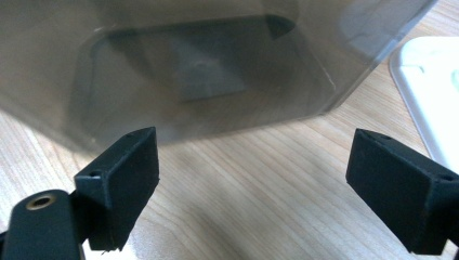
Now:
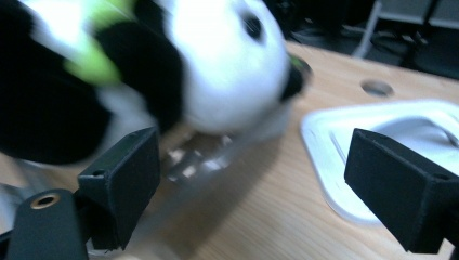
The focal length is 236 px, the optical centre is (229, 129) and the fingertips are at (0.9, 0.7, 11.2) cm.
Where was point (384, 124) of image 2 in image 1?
out of view
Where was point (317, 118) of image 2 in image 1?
[419, 49]
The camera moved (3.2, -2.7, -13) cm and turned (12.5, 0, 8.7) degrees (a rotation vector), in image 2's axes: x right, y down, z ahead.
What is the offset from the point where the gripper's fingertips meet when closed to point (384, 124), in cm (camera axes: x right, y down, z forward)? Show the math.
Same point in image 1: out of view, so can't triangulate
Depth ≈ 28.6 cm
Right of the camera ≈ 19.0 cm
Down from the camera ≈ -0.7 cm
From the fingertips = (right, down, depth) − fingertips = (19.0, -0.7, 28.6) − (0.9, 0.7, 11.2) = (18.1, -1.4, 17.4) cm
Between the fingers? no
